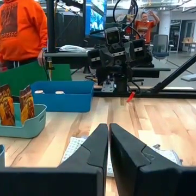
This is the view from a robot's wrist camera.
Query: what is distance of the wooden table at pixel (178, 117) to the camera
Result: Roughly 56.5 cm from the viewpoint.
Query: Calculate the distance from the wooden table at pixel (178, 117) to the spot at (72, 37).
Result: Close to 108.0 cm.
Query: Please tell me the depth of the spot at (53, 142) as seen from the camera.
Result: Estimated at 43.5 cm.
